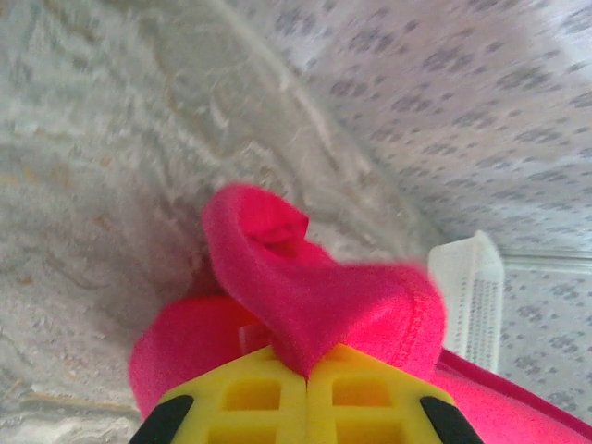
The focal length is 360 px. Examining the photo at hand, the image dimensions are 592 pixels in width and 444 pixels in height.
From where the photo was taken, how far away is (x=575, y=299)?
0.791 meters

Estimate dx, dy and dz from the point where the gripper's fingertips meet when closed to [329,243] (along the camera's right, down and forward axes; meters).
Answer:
(0.039, -0.006, 0.409)

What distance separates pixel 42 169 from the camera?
9.73 inches

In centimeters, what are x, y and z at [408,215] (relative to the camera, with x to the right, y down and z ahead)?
(20.8, -1.5, 70.1)

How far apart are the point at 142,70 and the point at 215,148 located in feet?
0.303

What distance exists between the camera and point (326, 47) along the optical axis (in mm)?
421

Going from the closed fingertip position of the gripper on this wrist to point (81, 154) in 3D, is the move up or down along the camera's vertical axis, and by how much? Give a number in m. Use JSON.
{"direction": "up", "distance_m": 0.086}

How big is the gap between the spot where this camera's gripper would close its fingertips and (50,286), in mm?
236

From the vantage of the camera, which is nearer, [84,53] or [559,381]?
[84,53]

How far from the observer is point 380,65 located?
1.402 feet

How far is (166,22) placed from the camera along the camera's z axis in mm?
318

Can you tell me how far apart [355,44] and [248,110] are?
0.144m

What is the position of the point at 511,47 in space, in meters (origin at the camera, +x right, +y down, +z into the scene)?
(0.213, -0.177, 0.362)

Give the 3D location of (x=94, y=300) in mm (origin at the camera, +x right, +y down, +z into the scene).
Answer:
(-156, 59, 272)

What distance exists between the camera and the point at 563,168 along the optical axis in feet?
1.737

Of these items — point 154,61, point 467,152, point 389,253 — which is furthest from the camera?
point 389,253

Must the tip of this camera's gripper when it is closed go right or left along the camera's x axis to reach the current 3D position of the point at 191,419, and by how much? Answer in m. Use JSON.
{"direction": "left", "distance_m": 0.018}

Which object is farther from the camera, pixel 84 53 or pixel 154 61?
pixel 154 61

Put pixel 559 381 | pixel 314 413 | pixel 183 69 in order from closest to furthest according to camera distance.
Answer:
pixel 314 413 → pixel 183 69 → pixel 559 381

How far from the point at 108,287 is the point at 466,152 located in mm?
509

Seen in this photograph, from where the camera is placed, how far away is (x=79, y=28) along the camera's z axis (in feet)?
0.869

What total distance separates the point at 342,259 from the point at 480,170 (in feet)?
0.908

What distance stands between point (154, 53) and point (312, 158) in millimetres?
226

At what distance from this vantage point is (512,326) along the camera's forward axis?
2.768 ft

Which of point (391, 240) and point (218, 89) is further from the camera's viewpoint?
point (391, 240)

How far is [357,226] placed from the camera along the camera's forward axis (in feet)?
1.834

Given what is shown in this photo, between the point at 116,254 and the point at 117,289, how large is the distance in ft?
0.089
